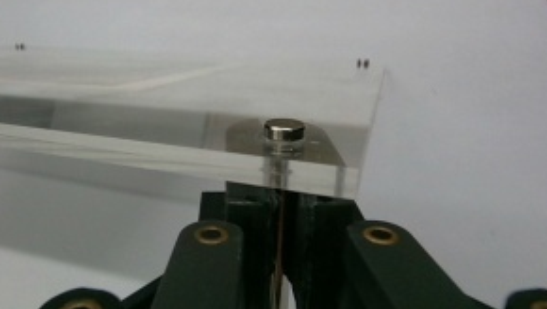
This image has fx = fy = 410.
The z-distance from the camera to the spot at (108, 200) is 22 centimetres.
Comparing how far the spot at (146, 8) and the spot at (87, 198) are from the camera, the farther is the spot at (146, 8).
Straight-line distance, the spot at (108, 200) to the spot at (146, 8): 27 centimetres.
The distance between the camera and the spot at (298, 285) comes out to 8 centimetres.
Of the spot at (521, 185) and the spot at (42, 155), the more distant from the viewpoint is the spot at (42, 155).
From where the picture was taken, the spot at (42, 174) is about 24 centimetres away.
